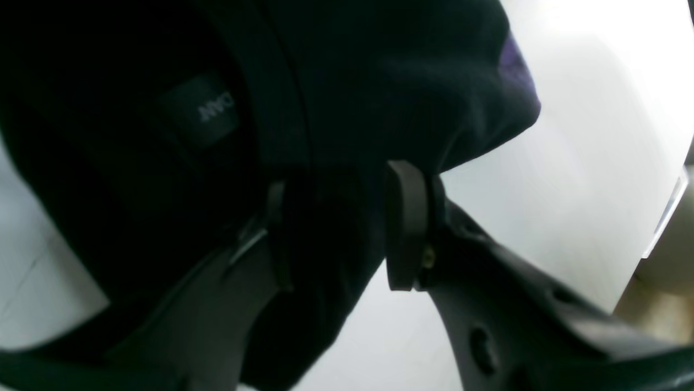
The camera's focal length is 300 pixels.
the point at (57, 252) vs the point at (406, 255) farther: point at (57, 252)
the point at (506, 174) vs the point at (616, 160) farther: point at (616, 160)
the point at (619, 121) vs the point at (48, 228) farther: point at (619, 121)
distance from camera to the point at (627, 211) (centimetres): 23.3
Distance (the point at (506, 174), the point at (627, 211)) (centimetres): 12.9
